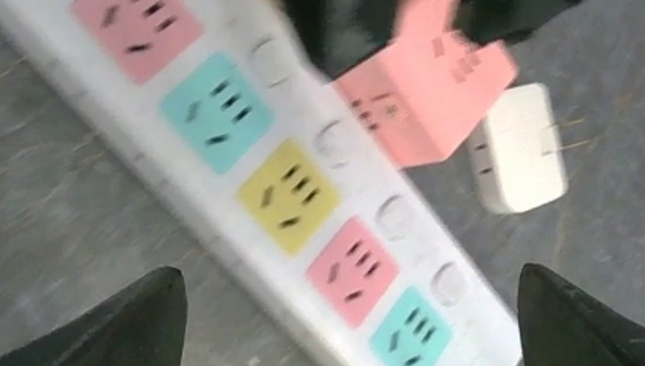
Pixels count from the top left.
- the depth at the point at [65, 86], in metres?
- about 0.241 metres
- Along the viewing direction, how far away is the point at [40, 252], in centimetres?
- about 24.5 centimetres
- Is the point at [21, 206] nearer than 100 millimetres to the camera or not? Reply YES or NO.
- NO
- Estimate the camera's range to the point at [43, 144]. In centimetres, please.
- about 24.8 centimetres
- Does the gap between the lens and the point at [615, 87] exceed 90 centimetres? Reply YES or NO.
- NO
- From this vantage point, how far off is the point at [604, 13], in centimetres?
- about 43.4 centimetres
